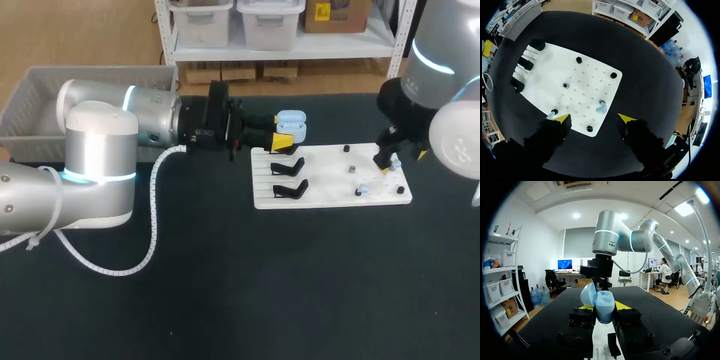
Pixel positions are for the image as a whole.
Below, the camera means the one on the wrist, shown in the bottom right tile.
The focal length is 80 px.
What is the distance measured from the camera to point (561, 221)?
1.963m

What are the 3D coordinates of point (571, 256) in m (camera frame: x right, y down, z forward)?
(-1.235, -0.560, 2.687)

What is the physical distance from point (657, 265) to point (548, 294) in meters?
3.679

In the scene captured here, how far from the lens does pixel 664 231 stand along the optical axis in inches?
89.99

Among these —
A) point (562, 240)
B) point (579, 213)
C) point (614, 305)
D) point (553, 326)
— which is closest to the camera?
point (614, 305)

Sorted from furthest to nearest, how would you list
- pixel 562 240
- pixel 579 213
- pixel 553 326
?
pixel 562 240
pixel 579 213
pixel 553 326

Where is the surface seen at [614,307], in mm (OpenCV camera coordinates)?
(12, 46, 95)

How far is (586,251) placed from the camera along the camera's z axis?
2721 mm

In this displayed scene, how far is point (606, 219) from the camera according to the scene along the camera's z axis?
9.30 inches

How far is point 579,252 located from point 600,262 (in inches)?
105.92

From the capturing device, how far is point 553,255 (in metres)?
2.418

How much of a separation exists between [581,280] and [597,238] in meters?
1.274

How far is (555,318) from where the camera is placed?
233 millimetres

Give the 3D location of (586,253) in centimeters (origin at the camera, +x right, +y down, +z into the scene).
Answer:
(-63.8, -66.5, 272.5)

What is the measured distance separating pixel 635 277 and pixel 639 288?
2359 mm

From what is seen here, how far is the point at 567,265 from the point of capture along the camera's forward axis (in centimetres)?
251.2

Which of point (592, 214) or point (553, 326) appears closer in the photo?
point (553, 326)

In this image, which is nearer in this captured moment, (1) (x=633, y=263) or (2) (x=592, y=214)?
(2) (x=592, y=214)

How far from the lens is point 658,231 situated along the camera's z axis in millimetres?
2412

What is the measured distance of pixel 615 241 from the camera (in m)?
0.257

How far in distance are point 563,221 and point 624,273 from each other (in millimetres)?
2612

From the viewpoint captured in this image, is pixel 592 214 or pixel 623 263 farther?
pixel 623 263

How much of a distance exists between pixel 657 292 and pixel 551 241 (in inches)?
164.30
